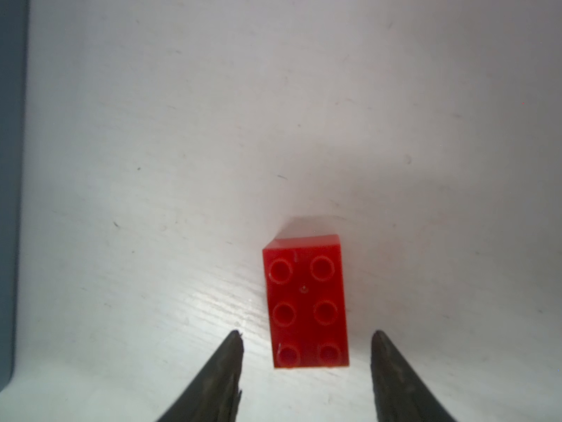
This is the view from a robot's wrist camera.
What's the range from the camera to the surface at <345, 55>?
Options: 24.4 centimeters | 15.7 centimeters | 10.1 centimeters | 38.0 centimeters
10.1 centimeters
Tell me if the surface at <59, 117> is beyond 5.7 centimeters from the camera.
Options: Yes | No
Yes
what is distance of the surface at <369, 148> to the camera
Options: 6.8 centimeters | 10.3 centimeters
10.3 centimeters
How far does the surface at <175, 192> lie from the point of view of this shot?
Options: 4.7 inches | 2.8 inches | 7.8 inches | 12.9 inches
4.7 inches
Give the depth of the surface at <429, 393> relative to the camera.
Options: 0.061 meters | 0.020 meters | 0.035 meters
0.061 meters
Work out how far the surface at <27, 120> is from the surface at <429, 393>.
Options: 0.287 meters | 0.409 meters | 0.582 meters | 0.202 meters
0.202 meters
